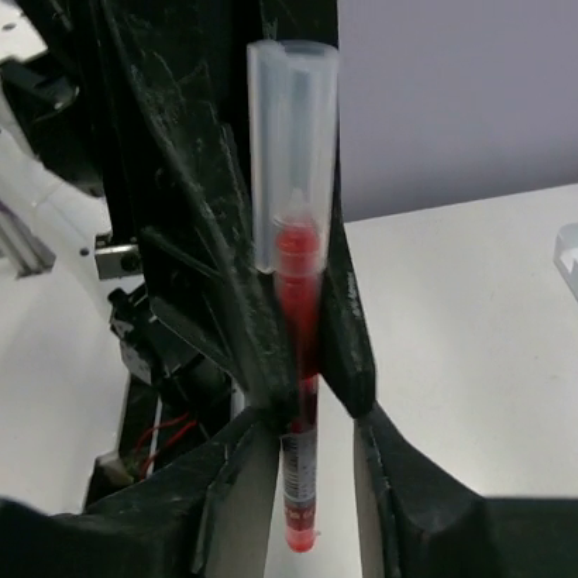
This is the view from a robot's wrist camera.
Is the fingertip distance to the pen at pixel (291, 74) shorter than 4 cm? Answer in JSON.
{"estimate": false}
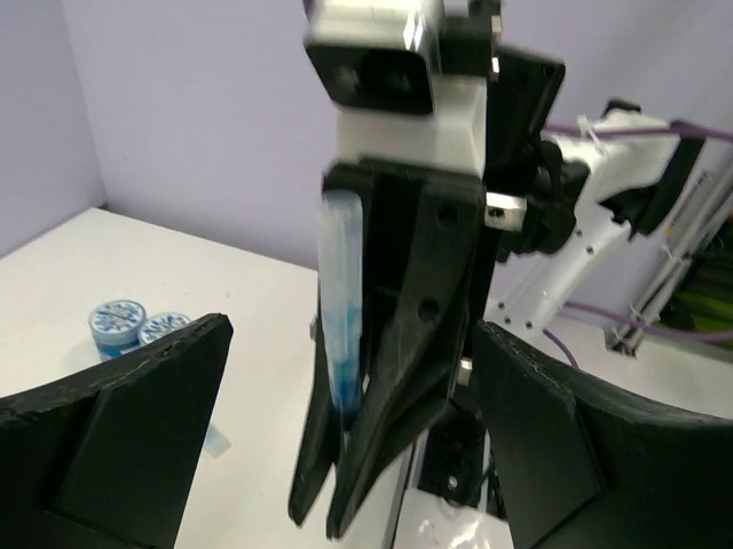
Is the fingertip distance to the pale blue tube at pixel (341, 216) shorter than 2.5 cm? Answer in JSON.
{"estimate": false}
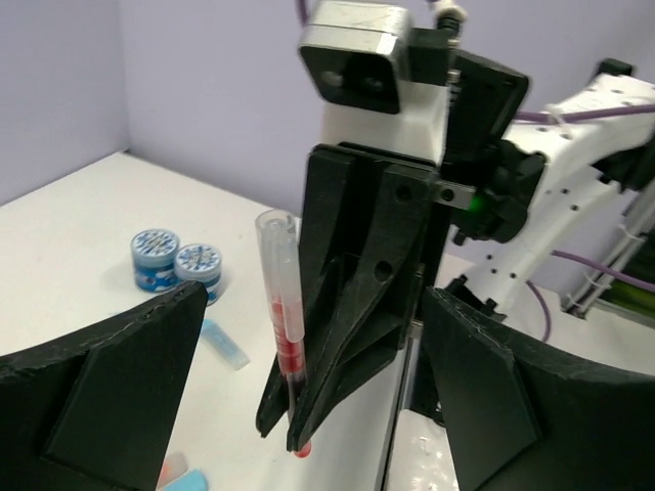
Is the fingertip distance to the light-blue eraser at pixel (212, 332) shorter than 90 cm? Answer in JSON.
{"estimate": true}
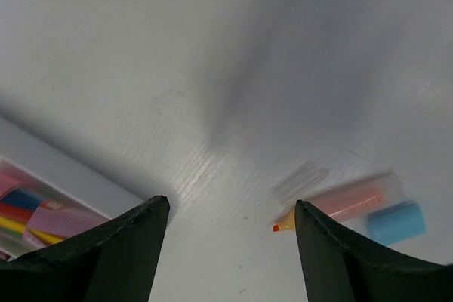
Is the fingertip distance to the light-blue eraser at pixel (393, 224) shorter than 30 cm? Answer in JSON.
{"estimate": true}
